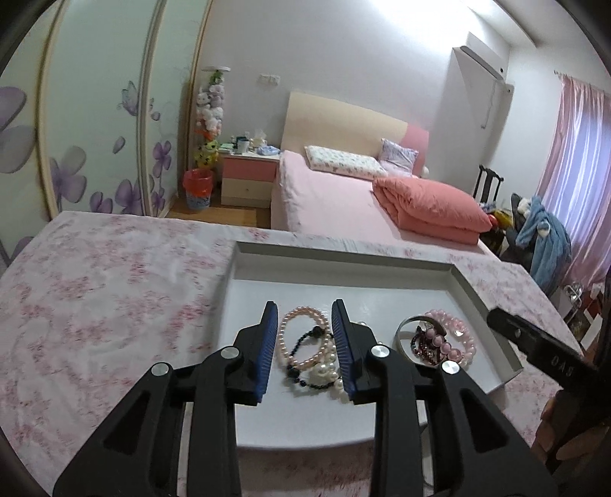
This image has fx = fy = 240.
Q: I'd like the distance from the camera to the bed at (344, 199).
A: Maybe 1.37 m.
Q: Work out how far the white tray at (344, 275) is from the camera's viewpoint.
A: Around 0.29 m.
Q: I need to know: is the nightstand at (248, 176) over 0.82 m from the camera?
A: yes
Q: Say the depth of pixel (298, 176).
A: 1.53 m or so.
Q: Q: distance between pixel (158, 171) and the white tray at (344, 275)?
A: Looks like 1.66 m.
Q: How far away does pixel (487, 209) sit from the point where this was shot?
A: 1.93 m.
